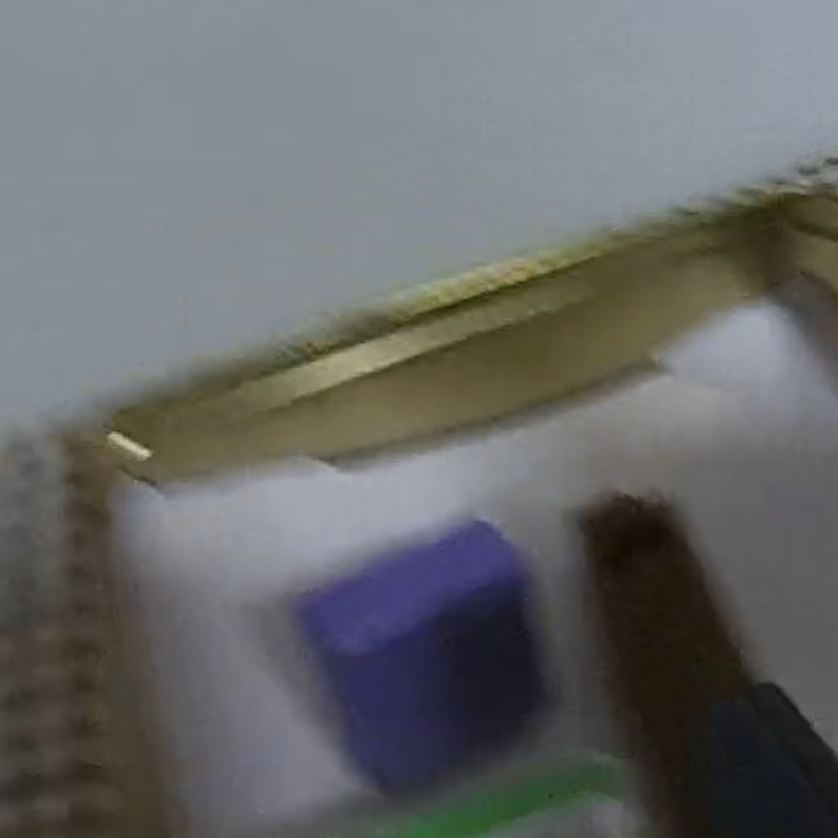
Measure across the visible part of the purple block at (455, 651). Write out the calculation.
Physical size ≈ 4.2 cm
Endpoints: (323, 703), (535, 620)
Size in the image = sqrt((535 - 323)^2 + (703 - 620)^2) = 228 px
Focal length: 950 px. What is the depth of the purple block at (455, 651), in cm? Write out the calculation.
Distance = focal length * physical size / size in the image = 950 * 4.2 / 228 = 17.5 cm
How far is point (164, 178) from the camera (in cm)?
25.9
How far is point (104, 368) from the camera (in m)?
0.293
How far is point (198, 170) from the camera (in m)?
0.260
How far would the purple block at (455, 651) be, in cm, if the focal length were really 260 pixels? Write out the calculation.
Distance = focal length * physical size / size in the image = 260 * 4.2 / 228 = 4.8 cm
